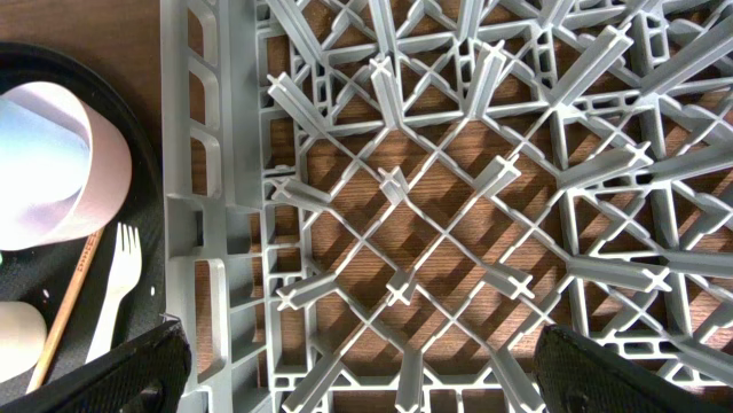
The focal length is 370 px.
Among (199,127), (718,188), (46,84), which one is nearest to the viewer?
(199,127)

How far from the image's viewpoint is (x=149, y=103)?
1.013 ft

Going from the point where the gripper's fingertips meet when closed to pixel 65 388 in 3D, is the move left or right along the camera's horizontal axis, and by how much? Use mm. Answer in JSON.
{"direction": "left", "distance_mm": 48}

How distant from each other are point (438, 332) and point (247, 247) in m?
0.143

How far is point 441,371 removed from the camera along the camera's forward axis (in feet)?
0.825

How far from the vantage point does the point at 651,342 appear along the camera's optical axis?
21.7cm

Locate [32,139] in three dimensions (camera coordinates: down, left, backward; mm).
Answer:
(-50, 250, -279)

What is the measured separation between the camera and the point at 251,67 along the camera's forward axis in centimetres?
26.7

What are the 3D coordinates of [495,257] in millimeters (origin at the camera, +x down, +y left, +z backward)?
(35, -90, -252)

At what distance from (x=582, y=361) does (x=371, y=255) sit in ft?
0.637

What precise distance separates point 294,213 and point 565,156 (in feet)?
0.615

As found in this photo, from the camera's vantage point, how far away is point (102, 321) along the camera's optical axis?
0.964ft

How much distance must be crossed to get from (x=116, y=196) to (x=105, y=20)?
16.6 cm

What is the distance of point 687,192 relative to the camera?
0.725 feet

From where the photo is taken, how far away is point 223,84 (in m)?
0.230

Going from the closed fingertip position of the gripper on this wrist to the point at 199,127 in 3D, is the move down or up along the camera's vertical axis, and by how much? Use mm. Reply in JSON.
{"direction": "up", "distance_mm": 78}

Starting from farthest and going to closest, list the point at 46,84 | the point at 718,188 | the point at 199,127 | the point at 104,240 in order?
the point at 104,240, the point at 46,84, the point at 718,188, the point at 199,127

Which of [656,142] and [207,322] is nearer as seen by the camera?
[656,142]

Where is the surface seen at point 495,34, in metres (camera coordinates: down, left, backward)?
(-0.117, -0.091, -0.253)

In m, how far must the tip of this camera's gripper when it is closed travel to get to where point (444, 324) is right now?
0.152

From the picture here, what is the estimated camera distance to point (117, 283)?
29.5cm

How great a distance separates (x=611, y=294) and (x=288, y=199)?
20.2cm

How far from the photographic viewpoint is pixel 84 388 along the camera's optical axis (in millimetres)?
60

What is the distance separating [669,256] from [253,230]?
268 mm

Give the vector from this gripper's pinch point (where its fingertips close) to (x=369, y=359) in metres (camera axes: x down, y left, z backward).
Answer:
(0.073, -0.005, -0.166)

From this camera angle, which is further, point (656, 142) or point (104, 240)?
point (104, 240)

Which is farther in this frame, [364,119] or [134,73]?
[134,73]
